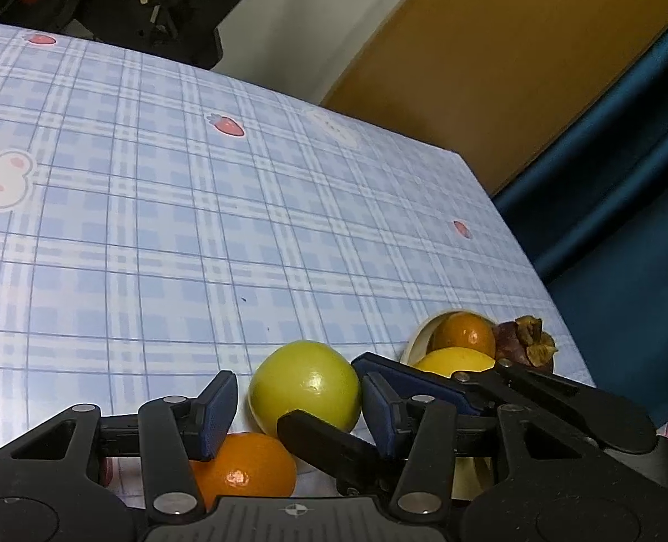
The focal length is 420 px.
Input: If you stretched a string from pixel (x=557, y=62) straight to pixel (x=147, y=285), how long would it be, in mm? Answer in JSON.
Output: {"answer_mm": 592}
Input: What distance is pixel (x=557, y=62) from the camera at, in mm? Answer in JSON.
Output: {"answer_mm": 475}
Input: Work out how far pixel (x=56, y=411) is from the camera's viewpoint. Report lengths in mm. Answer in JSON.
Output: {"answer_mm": 115}
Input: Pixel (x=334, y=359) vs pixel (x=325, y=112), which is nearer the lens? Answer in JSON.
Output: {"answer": "pixel (x=334, y=359)"}
